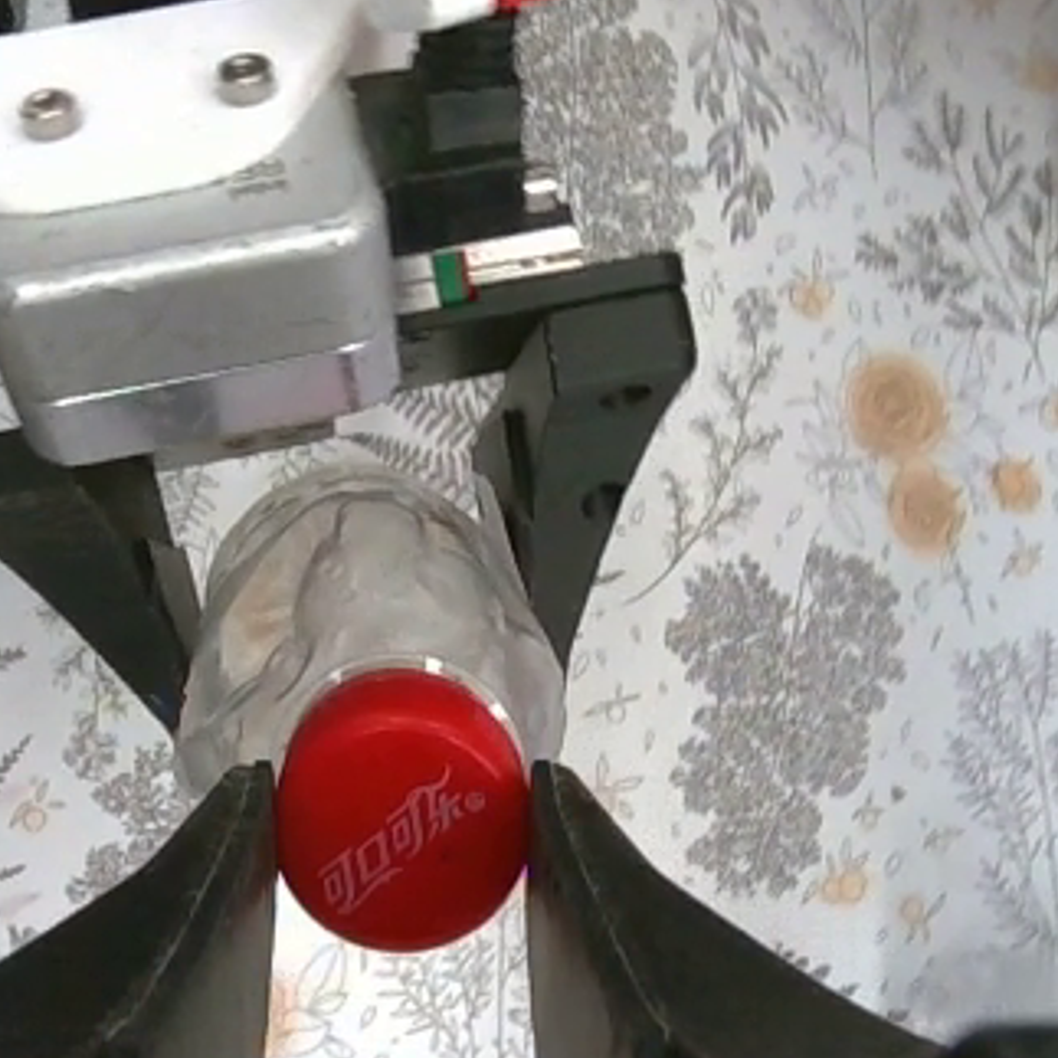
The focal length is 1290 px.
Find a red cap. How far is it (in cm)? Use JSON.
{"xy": [404, 804], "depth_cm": 14.2}
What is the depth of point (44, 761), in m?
0.432
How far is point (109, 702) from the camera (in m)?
0.436
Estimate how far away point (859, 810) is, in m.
0.462
